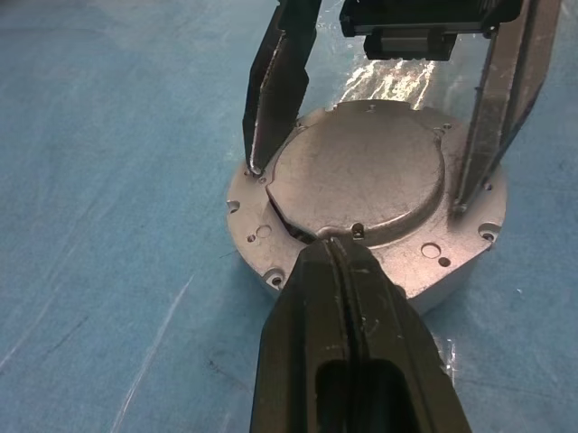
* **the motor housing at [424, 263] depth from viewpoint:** 102 mm
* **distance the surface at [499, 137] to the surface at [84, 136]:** 225 mm
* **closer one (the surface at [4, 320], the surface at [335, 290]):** the surface at [335, 290]
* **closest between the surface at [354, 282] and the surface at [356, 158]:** the surface at [354, 282]
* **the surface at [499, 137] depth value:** 99 mm
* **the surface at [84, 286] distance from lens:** 158 mm
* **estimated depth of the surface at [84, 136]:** 221 mm
